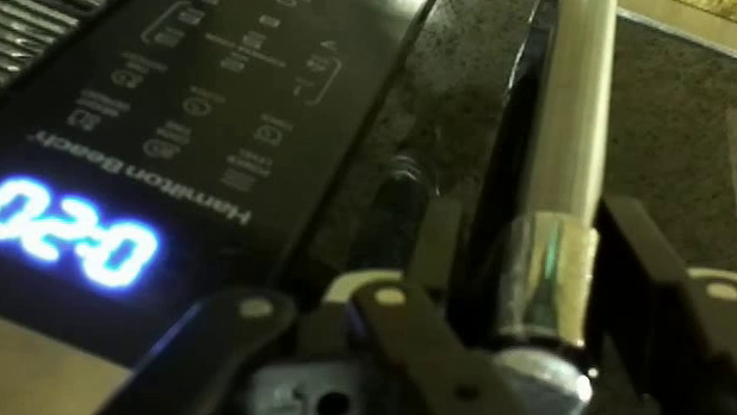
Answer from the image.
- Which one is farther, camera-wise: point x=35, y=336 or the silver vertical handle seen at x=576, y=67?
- the silver vertical handle seen at x=576, y=67
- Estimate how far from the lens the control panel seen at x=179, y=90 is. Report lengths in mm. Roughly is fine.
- ~212 mm
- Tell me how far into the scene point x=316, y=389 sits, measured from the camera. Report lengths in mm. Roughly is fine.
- ~115 mm
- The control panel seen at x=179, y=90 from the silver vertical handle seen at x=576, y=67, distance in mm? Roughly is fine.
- ~95 mm
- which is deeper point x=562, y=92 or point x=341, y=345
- point x=562, y=92
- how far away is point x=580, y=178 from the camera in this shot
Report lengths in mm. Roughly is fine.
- ~167 mm
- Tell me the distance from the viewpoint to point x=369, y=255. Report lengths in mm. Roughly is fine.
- ~187 mm
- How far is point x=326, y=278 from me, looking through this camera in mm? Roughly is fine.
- ~181 mm
